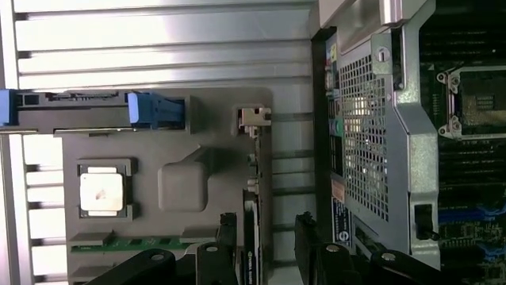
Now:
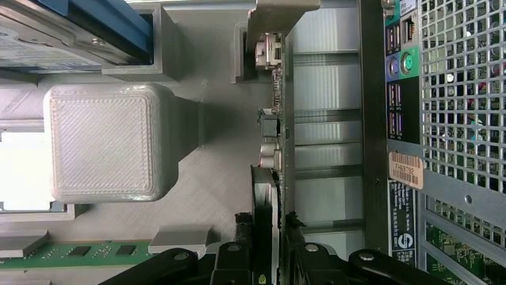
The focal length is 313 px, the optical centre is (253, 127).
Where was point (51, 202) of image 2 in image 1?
[117, 211]
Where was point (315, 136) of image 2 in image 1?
[286, 167]
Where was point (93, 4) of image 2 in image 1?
[164, 116]
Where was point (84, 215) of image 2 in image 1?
[137, 219]
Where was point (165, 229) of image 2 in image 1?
[188, 228]
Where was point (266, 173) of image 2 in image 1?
[251, 195]
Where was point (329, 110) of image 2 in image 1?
[295, 150]
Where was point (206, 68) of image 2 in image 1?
[215, 124]
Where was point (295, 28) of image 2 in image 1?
[272, 98]
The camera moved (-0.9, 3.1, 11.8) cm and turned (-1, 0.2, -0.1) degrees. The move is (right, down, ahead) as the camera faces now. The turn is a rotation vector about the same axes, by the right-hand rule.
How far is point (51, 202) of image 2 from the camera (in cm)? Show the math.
In image 1: (117, 211)
Lens distortion: small
With the camera's turn undone = (117, 211) rotated by (1, -0.2, 0.1) degrees = (116, 205)
Shift in x = 116 - 51 = 65 px
Pixels from centre = 116 - 253 = -137 px
Depth = (focal length × move right - pixels from centre × move ahead) / shift = (313 × (-0.9) - (-137) × 11.8) / 65 = (-281.7 - (-1616.6)) / 65 = 1334.9 / 65 = 20.5 cm
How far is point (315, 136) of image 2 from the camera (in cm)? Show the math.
In image 1: (286, 167)
Lens distortion: small
With the camera's turn undone = (286, 167) rotated by (1, -0.2, 0.1) degrees = (285, 162)
Shift in x = 285 - 315 = -30 px
Pixels from centre = 285 - 253 = 32 px
Depth = (focal length × move right - pixels from centre × move ahead) / shift = (313 × (-0.9) - 32 × 11.8) / (-30) = (-281.7 - 377.6) / (-30) = -659.3 / (-30) = 22.0 cm
